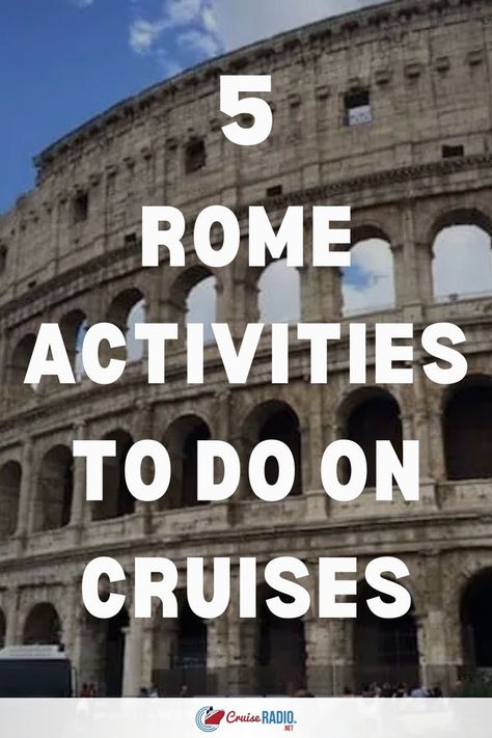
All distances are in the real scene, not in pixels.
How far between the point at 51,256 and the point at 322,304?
9976 mm

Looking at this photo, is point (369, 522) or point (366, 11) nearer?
point (369, 522)

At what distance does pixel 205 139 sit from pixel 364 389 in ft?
29.1

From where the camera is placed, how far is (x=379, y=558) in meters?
18.6

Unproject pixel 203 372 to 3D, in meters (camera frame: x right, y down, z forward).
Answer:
(-1.01, 0.07, 21.83)

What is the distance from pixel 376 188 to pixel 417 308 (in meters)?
3.40

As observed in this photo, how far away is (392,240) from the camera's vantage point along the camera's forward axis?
21.2 meters

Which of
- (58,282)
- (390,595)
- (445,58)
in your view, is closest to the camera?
(390,595)

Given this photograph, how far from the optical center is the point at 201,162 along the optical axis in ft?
81.7

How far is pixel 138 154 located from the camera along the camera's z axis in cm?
2584

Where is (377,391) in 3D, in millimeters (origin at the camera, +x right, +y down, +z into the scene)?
(2931, 510, 20297)

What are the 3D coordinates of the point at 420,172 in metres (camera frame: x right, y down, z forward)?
(4.09, -4.58, 21.25)

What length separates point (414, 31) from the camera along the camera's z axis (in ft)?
74.3

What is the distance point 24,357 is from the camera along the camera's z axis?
28.0 meters

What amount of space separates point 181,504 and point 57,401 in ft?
16.0

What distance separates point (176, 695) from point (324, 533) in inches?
187

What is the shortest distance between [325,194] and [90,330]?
21.9ft

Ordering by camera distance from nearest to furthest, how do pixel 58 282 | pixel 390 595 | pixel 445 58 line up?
pixel 390 595 → pixel 445 58 → pixel 58 282

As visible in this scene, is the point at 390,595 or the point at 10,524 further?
the point at 10,524

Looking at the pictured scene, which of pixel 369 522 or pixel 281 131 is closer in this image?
pixel 369 522

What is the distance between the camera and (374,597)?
19312mm

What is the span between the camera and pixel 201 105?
81.8 feet

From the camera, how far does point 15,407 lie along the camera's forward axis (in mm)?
26688
